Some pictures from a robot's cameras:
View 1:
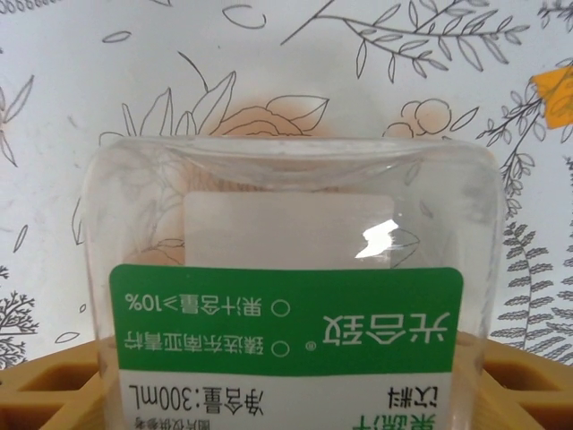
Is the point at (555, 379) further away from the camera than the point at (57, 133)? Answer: No
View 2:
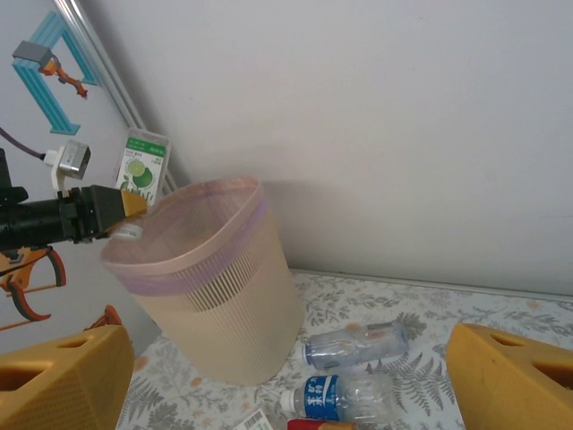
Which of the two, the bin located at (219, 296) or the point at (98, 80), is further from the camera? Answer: The point at (98, 80)
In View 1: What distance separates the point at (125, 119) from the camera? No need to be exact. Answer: 92 mm
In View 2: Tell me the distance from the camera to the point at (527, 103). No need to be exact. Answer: 477 mm
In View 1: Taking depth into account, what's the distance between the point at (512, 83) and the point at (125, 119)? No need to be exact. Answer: 101 mm
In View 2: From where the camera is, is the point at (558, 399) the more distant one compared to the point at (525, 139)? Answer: No
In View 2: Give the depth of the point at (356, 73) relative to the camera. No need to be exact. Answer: 577 mm
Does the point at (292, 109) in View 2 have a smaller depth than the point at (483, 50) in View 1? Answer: No
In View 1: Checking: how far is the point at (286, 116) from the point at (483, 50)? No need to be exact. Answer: 53 mm
